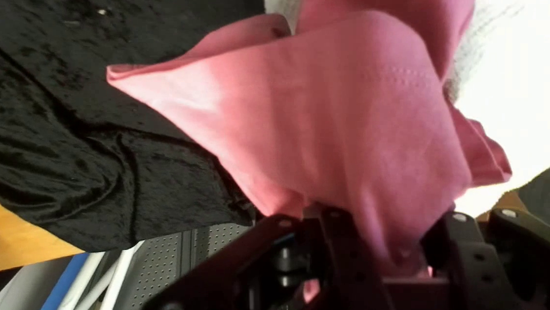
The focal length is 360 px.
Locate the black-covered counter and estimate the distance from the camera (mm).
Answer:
(47,94), 359 mm

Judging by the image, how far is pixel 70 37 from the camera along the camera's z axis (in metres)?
0.32

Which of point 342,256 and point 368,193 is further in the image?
point 368,193

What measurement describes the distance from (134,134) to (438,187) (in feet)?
1.12

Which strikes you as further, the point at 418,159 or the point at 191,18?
the point at 191,18

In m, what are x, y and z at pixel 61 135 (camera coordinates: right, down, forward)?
(-0.229, -0.021, 0.393)

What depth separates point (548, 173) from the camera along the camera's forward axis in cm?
179.8

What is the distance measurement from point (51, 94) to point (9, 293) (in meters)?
1.02

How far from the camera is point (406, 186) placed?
12.9 centimetres

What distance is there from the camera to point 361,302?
77mm

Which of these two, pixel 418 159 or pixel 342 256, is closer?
pixel 342 256

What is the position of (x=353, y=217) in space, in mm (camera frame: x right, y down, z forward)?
(28, 22, 128)

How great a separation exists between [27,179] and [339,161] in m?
0.44

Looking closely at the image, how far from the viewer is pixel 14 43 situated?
1.057 feet

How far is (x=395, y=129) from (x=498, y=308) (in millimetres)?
72

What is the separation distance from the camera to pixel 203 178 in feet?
1.46

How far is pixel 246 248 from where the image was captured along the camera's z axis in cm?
10.7

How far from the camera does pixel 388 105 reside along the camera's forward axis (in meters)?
0.13
